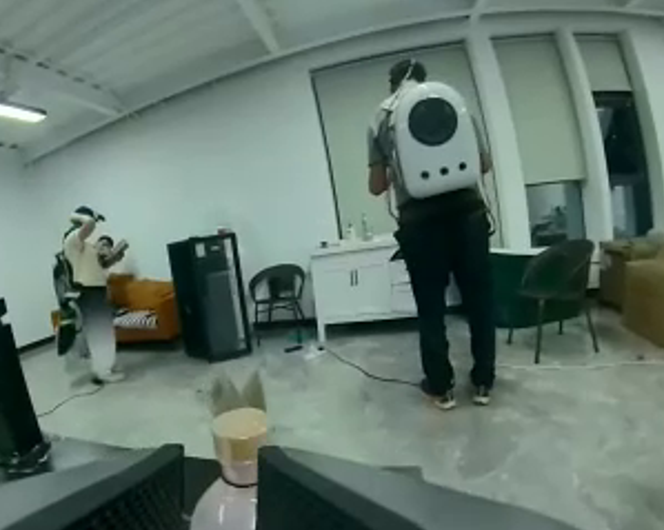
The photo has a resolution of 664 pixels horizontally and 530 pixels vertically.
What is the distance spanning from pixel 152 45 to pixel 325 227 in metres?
2.318

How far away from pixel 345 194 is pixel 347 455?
2442 mm

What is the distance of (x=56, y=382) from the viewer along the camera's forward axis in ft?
6.818

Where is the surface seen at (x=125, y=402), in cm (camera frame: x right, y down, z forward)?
(-129.7, 90.5, 178.0)

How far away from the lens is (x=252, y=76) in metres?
3.156

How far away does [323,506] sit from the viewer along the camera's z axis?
61 mm

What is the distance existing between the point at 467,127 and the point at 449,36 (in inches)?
93.45

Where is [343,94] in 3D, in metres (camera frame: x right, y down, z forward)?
(0.165, -1.649, 3.181)

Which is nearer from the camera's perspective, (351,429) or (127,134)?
(351,429)

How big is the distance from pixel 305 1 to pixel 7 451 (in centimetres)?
328.2

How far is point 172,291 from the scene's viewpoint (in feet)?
10.037

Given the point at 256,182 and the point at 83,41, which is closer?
the point at 83,41

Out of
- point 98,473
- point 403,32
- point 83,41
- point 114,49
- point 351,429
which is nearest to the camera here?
point 98,473

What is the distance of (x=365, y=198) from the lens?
10.687 feet

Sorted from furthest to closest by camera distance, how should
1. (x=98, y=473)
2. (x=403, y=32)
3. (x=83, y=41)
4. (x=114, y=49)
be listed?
(x=403, y=32)
(x=114, y=49)
(x=83, y=41)
(x=98, y=473)

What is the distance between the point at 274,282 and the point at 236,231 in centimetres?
68.6

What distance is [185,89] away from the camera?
10.456 feet

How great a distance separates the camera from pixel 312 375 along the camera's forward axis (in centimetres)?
212.6

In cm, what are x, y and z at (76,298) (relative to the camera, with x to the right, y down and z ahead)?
(-189.9, 23.4, 203.6)

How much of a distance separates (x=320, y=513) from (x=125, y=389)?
8.291 feet

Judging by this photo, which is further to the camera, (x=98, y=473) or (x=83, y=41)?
(x=83, y=41)

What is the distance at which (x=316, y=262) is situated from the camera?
108.36 inches

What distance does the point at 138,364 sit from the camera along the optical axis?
8.040 feet
